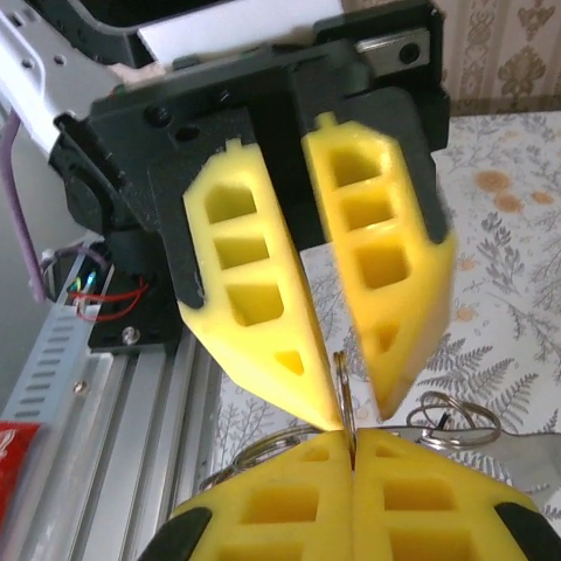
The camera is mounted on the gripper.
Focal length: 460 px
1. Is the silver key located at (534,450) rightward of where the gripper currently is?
Yes
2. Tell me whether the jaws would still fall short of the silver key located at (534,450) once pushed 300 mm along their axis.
No
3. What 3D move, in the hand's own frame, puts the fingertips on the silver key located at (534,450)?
Right 120 mm, down 149 mm, forward 146 mm
